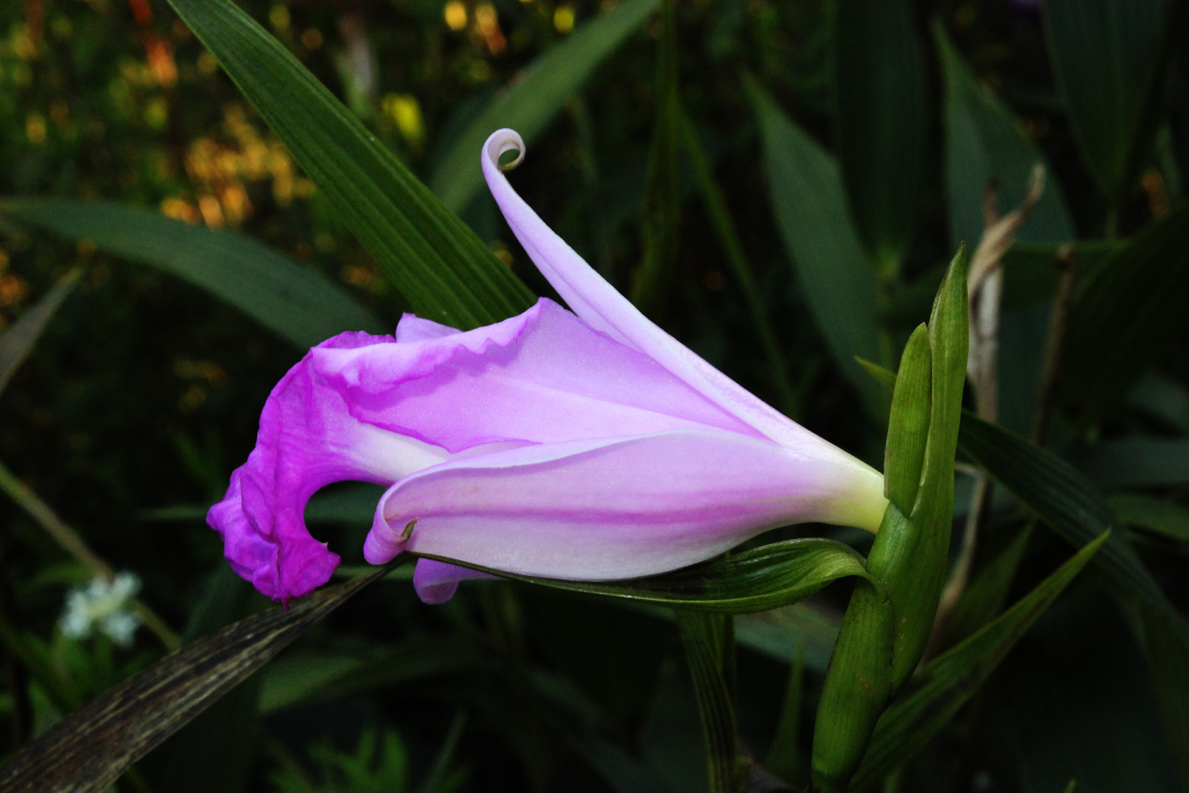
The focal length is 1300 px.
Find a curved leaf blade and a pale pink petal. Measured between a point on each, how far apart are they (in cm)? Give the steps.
Curved leaf blade: at (1056, 498), depth ≈ 17.5 cm
Pale pink petal: at (617, 504), depth ≈ 13.3 cm
Offset in the image plane ≈ 6.0 cm
Depth offset = 17.5 - 13.3 = 4.2 cm
Distance = √(offset in the image plane² + depth offset²) = √(6.0² + 4.2²) = 7.3 cm
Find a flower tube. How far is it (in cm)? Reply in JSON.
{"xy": [531, 443], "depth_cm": 13.6}
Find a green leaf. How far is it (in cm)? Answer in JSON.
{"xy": [726, 577], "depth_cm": 13.7}
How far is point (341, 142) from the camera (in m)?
0.153
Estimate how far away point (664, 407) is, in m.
0.139
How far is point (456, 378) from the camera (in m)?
0.134
